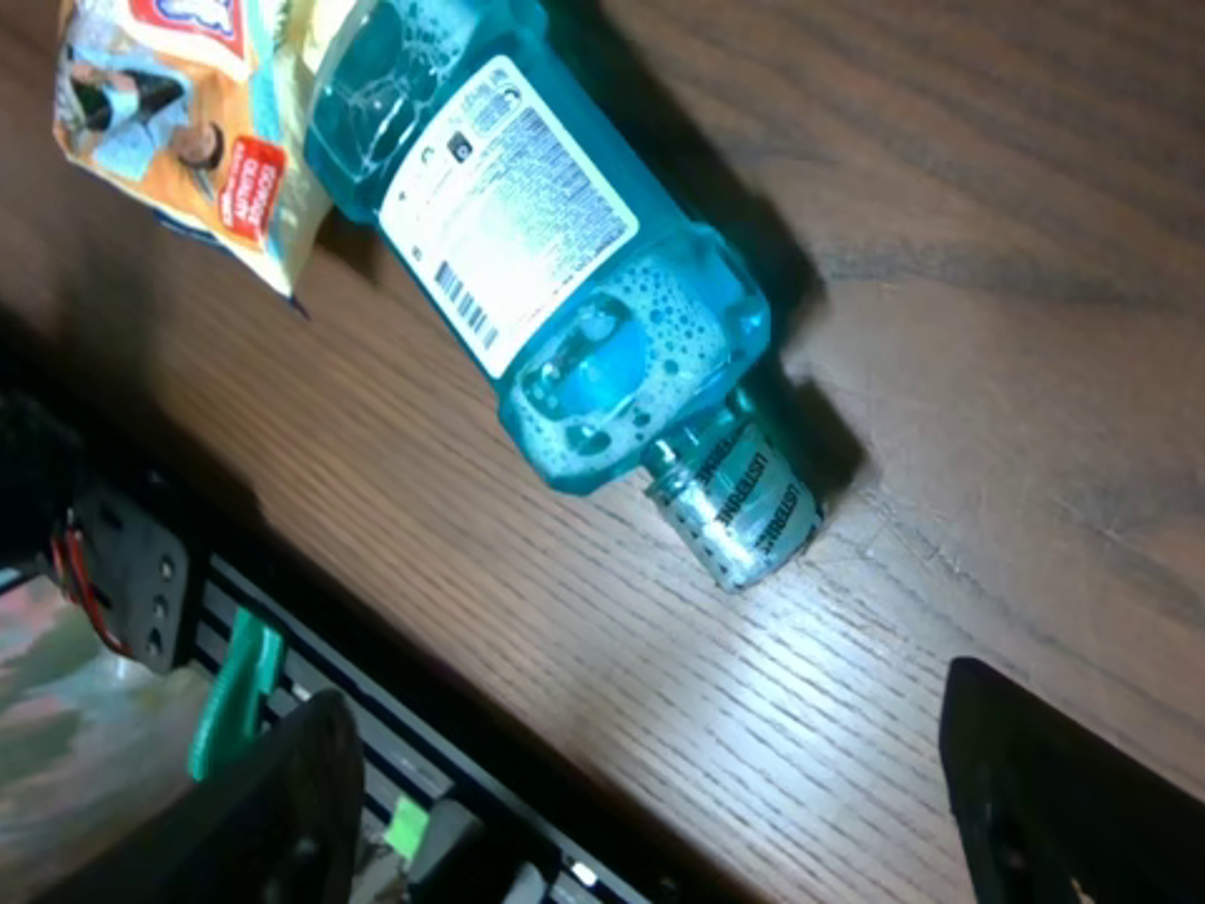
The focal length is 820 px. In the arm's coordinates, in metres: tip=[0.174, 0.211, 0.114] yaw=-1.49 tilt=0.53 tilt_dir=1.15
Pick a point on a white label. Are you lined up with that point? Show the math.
White label: pixel (503, 217)
Spot straight below the gripper: (857, 505)
Gap right in the image: about -0.079 m
Gap up in the image: about 0.070 m
Image right, in the arm's axes = (cos(yaw), sin(yaw)) = (cos(-1.49), sin(-1.49)) = (0.081, -0.997)
Image up, in the arm's axes = (-sin(yaw), cos(yaw)) = (0.997, 0.081)
Move = gap right * image right + gap up * image up = -0.079 * (0.081, -0.997) + 0.070 * (0.997, 0.081) = (0.063, 0.084) m
New position = tip + move = (0.174, 0.211) + (0.063, 0.084) = (0.237, 0.295) m
Length of the move = sqrt(0.063^2 + 0.084^2) = 0.105 m
Lined up (within 0.02 m)? 0.105 >= 0.02, so no
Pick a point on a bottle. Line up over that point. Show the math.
Bottle: pixel (598, 300)
Spot straight below the gripper: (857, 505)
Gap right in the image: about -0.052 m
Gap up in the image: about 0.050 m
Image right, in the arm's axes = (cos(yaw), sin(yaw)) = (cos(-1.49), sin(-1.49)) = (0.081, -0.997)
Image up, in the arm's axes = (-sin(yaw), cos(yaw)) = (0.997, 0.081)
Move = gap right * image right + gap up * image up = -0.052 * (0.081, -0.997) + 0.050 * (0.997, 0.081) = (0.046, 0.056) m
New position = tip + move = (0.174, 0.211) + (0.046, 0.056) = (0.220, 0.267) m
Length of the move = sqrt(0.046^2 + 0.056^2) = 0.072 m
Lined up to begin with (within 0.02 m)? 0.072 >= 0.02, so no
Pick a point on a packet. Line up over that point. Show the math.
Packet: pixel (187, 74)
Spot straight below the gripper: (857, 505)
Gap right in the image: about -0.201 m
Gap up in the image: about 0.118 m
Image right, in the arm's axes = (cos(yaw), sin(yaw)) = (cos(-1.49), sin(-1.49)) = (0.081, -0.997)
Image up, in the arm's axes = (-sin(yaw), cos(yaw)) = (0.997, 0.081)
Move = gap right * image right + gap up * image up = -0.201 * (0.081, -0.997) + 0.118 * (0.997, 0.081) = (0.101, 0.210) m
New position = tip + move = (0.174, 0.211) + (0.101, 0.210) = (0.275, 0.421) m
Length of the move = sqrt(0.101^2 + 0.210^2) = 0.233 m
Lined up to begin with (within 0.02 m)? 0.233 >= 0.02, so no
